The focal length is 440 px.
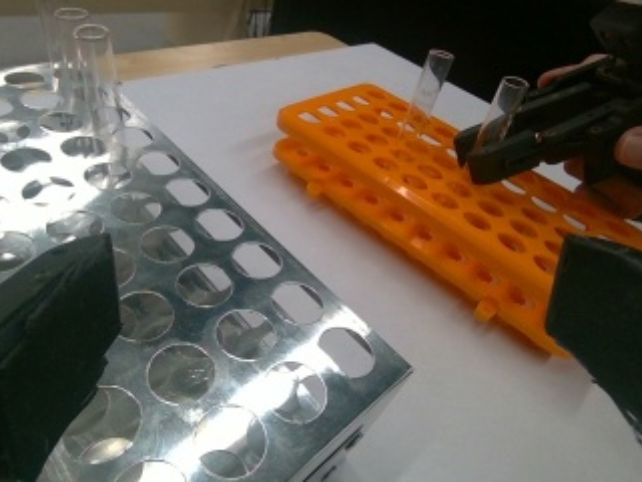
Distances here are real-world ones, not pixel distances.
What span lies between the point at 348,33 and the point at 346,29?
15mm

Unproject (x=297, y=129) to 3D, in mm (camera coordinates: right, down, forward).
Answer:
(-17, -77, 303)

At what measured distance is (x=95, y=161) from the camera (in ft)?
0.587

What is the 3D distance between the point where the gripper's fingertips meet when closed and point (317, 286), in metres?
0.052

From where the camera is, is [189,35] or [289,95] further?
[189,35]

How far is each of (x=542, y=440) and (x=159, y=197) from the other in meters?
0.218

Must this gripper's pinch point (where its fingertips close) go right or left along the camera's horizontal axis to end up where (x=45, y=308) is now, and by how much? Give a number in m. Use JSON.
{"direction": "left", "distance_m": 0.042}

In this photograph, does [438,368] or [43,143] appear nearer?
[43,143]

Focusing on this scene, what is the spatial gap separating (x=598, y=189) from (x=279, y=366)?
0.942 feet

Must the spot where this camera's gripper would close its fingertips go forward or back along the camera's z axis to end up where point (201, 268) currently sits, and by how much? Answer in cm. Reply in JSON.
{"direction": "forward", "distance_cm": 4.0}

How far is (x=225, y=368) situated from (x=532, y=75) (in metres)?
1.157

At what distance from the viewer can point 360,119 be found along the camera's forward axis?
33.2cm

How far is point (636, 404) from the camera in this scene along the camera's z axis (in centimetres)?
7.6

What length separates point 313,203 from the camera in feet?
1.053

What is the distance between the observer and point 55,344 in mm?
64

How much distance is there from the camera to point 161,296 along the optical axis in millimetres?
138

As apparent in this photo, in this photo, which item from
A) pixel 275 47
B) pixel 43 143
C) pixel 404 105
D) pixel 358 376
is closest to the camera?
pixel 358 376

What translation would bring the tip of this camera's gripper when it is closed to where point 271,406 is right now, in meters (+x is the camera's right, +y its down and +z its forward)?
(-0.015, 0.045, 0.010)

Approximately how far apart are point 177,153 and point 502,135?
0.655ft

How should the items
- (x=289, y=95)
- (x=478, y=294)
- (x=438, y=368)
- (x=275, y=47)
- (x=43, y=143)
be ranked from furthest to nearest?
1. (x=275, y=47)
2. (x=289, y=95)
3. (x=478, y=294)
4. (x=438, y=368)
5. (x=43, y=143)

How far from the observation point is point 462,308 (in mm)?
280

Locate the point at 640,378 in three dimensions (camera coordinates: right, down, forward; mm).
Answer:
(52, 23, 75)

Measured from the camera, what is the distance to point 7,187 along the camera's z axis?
155 mm

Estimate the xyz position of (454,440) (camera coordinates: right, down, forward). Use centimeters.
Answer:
(6.3, 9.5, 21.3)

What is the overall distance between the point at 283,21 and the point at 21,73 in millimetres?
1352

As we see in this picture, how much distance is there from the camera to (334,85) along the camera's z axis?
0.494 m

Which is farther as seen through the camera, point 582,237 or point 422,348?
point 422,348
